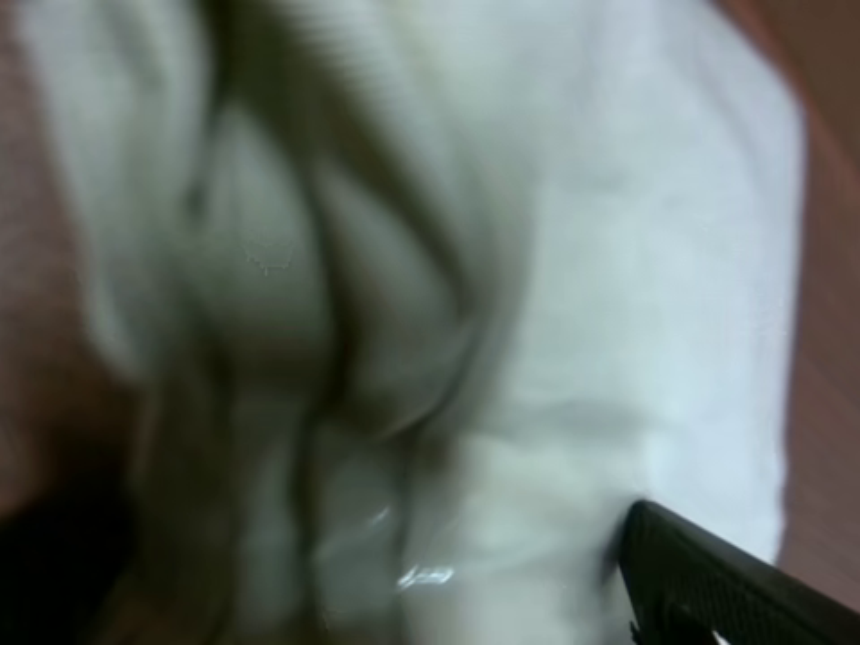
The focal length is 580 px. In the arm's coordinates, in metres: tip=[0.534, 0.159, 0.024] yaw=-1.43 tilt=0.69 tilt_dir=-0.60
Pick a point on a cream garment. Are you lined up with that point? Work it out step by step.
Cream garment: at (362, 387)
Where the gripper would land if it went straight down: (268, 486)
Gap right in the picture ≈ 0.022 m
Gap up in the picture ≈ 0.021 m
Picture right, in the arm's axes = (cos(yaw), sin(yaw)) = (cos(-1.43), sin(-1.43)) = (0.140, -0.990)
Picture up, in the arm's axes = (-sin(yaw), cos(yaw)) = (0.990, 0.140)
Move = gap right × picture right + gap up × picture up = 0.022 × (0.140, -0.990) + 0.021 × (0.990, 0.140) = (0.024, -0.019) m
Goal = tip + move = (0.534, 0.159) + (0.024, -0.019) = (0.558, 0.140) m
Distance to move = √(0.024² + (-0.019)²) = 0.031 m
Lined up (within 0.02 m)? 0.031 ≥ 0.02, so no
